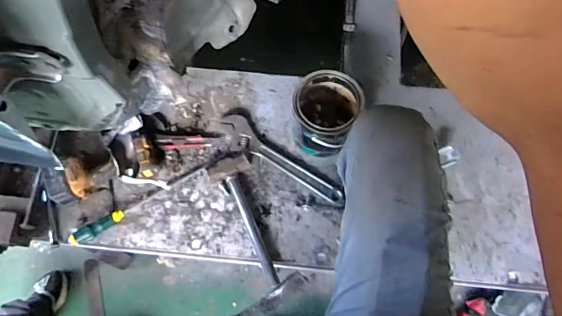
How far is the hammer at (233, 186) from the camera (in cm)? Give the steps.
Opposite edges: (218, 161), (279, 283)
Physical size across the line of sight ≈ 31.6 cm
Apparent size = √((279 − 218)² + (283 − 161)²) = 136 px
Focal length ≈ 400 px
Depth = focal length × physical size ÷ apparent size = 400 × 31.6 ÷ 136 = 92.9 cm
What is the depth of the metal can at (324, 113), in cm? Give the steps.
Opposite edges: (328, 69), (328, 157)
Physical size across the line of sight ≈ 21.0 cm
Apparent size = 157 − 69 = 88 px
Depth = focal length × physical size ÷ apparent size = 400 × 21.0 ÷ 88 = 95.5 cm
